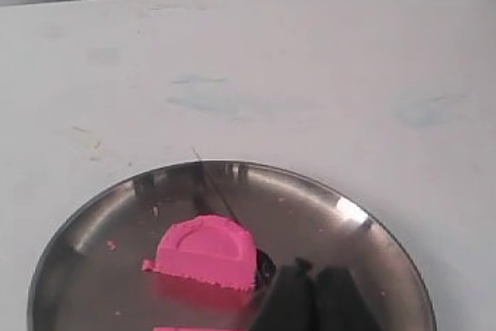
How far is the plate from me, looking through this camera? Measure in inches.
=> 17.3
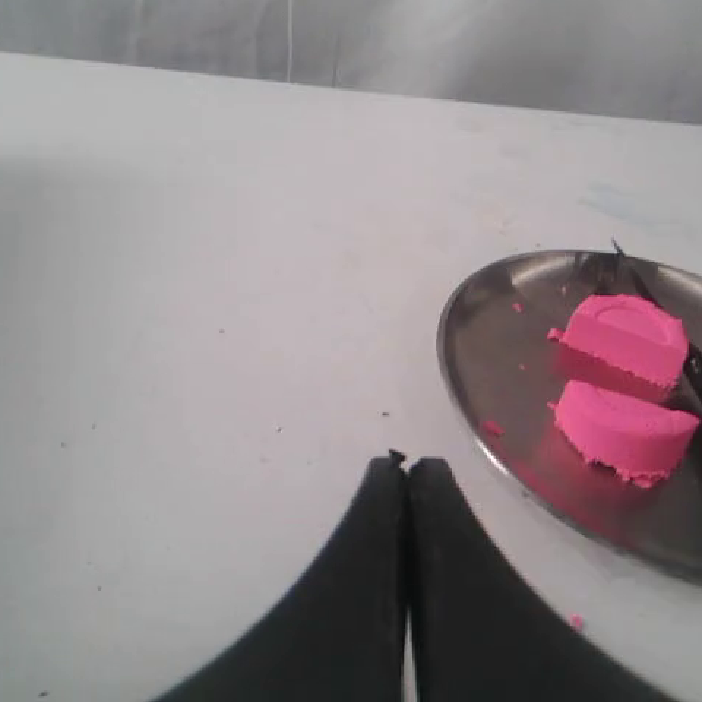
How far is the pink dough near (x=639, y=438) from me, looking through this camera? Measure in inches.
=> 13.5
